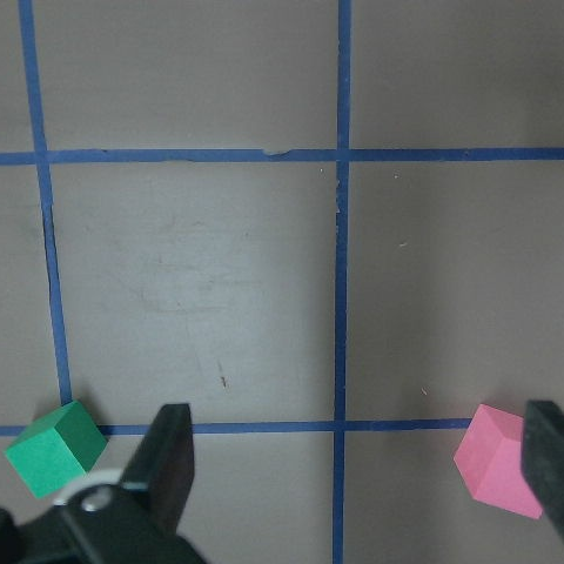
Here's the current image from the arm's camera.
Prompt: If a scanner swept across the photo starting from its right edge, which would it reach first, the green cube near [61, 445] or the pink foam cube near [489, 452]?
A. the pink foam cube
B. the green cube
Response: A.

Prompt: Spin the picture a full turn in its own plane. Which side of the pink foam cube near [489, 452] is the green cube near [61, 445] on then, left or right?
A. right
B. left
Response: B.

